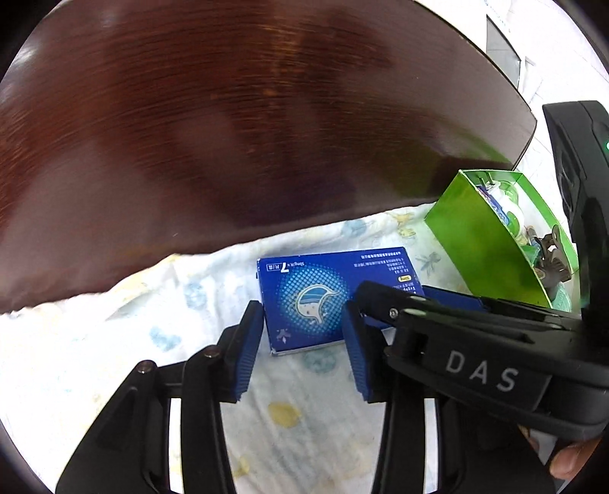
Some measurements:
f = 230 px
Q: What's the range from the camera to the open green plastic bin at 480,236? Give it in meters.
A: About 0.156 m
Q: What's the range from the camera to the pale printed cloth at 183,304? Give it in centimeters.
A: About 12.8 cm
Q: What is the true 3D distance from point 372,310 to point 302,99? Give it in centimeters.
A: About 10.0 cm
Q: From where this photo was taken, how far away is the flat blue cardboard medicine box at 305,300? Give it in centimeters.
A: About 12.1 cm
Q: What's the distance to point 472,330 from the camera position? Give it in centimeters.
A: About 4.3 cm
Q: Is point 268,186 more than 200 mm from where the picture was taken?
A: No
